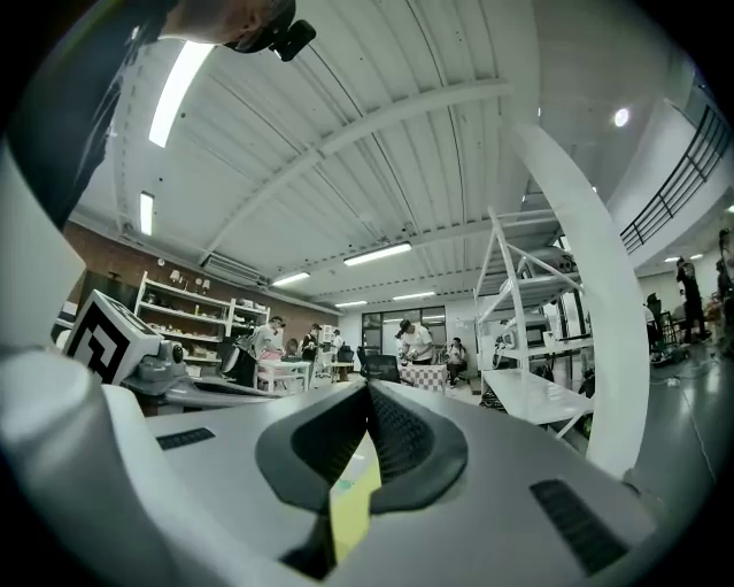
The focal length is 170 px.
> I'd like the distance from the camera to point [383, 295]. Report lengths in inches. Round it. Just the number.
199
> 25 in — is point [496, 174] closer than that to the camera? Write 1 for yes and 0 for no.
0
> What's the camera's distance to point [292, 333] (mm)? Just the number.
5118
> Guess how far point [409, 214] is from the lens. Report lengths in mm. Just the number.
2360
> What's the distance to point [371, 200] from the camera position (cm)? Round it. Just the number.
214
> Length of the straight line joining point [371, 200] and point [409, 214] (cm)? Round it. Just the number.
60
